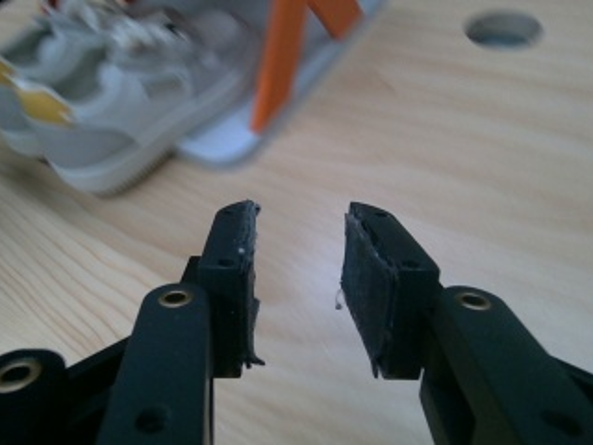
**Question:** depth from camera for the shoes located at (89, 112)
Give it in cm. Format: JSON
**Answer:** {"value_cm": 20.5}

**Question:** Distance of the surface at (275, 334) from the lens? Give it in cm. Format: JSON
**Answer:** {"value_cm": 18.9}

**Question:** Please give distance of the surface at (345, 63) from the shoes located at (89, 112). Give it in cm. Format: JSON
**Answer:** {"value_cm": 18.3}

